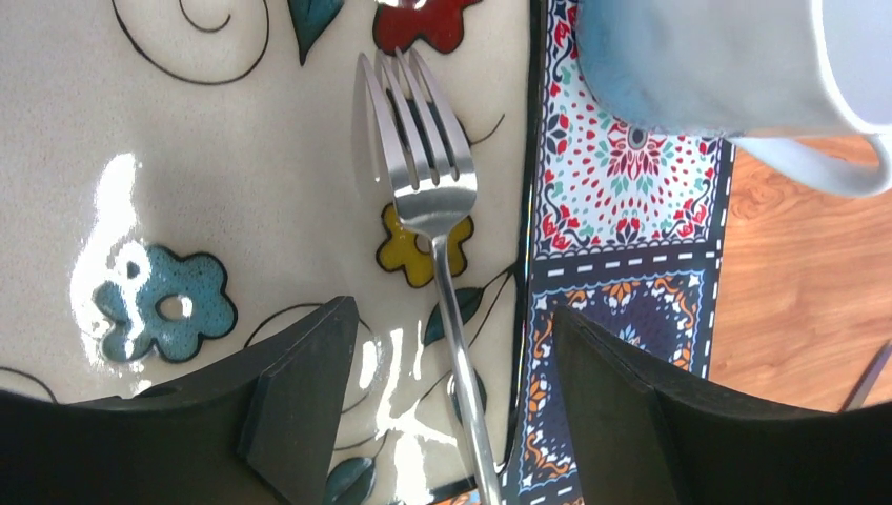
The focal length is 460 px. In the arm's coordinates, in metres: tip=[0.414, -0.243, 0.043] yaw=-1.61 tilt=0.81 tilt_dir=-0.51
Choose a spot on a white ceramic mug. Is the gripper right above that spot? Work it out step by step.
White ceramic mug: at (732, 68)
Where the gripper would land: (437, 304)
Error right in the image ≈ 0.063 m
Error up in the image ≈ 0.075 m
Image right, in the arm's axes = (cos(yaw), sin(yaw)) = (cos(-1.61), sin(-1.61)) = (-0.039, -0.999)
Image up, in the arm's axes = (-sin(yaw), cos(yaw)) = (0.999, -0.039)
Move = error right × image right + error up × image up = 0.063 × (-0.039, -0.999) + 0.075 × (0.999, -0.039) = (0.072, -0.066) m
Target = tip + move = (0.414, -0.243) + (0.072, -0.066) = (0.486, -0.309) m
Distance to move = √(0.072² + (-0.066)²) = 0.098 m
Lined up (within 0.02 m)? 0.098 ≥ 0.02, so no
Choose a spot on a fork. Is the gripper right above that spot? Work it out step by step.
Fork: at (431, 174)
Where the gripper would land: (437, 304)
Error right in the image ≈ -0.008 m
Error up in the image ≈ 0.045 m
Image right, in the arm's axes = (cos(yaw), sin(yaw)) = (cos(-1.61), sin(-1.61)) = (-0.039, -0.999)
Image up, in the arm's axes = (-sin(yaw), cos(yaw)) = (0.999, -0.039)
Move = error right × image right + error up × image up = -0.008 × (-0.039, -0.999) + 0.045 × (0.999, -0.039) = (0.045, 0.006) m
Target = tip + move = (0.414, -0.243) + (0.045, 0.006) = (0.459, -0.237) m
Distance to move = √(0.045² + 0.006²) = 0.045 m
Lined up (within 0.02 m)? 0.045 ≥ 0.02, so no
